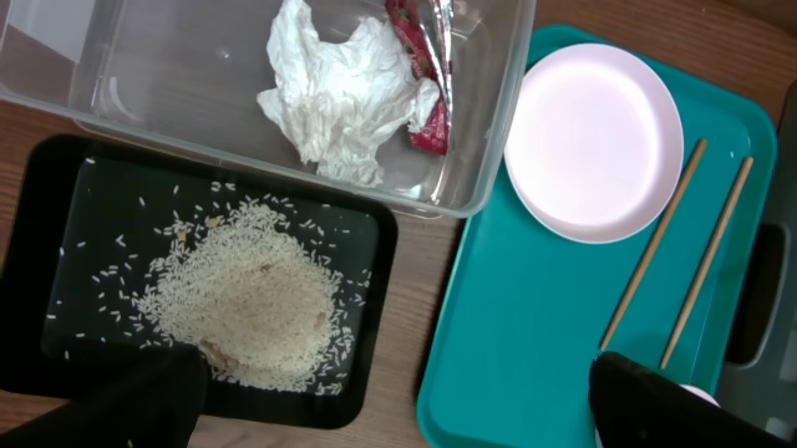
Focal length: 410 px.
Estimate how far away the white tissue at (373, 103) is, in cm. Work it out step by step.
True size ~ 12.5 cm
Endpoints: (275, 79), (427, 117)
Size in pixels = sqrt((427 - 275)**2 + (117 - 79)**2) = 157 px
Depth = focal length * true size / size in pixels = 410 * 12.5 / 157 = 32.6 cm
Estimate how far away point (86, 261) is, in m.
0.322
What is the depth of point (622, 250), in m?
0.405
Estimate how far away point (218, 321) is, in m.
0.340
